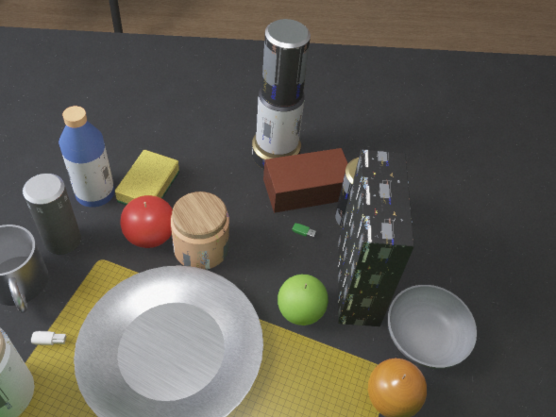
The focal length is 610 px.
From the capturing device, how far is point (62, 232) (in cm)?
89.9

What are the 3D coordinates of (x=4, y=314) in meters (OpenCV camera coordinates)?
(-0.378, 0.147, 0.880)

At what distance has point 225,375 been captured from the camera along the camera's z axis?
83.6 cm

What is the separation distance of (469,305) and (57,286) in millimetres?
614

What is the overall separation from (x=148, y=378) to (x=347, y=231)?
1.103ft

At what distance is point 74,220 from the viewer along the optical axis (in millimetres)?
911

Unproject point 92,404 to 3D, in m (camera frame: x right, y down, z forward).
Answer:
(-0.232, 0.245, 0.793)

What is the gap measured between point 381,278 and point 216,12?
6.018 feet

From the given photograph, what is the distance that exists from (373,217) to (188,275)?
0.310 meters

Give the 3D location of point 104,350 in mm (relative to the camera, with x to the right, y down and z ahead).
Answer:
(-232, 190, 846)

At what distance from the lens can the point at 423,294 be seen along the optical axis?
0.912 m

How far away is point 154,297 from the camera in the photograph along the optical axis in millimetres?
899

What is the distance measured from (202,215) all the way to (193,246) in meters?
0.046

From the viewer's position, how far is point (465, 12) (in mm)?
2499

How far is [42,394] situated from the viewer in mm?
815

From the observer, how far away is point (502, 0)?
101.37 inches

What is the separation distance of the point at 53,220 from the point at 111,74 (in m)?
0.421

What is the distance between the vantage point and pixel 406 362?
2.628 ft
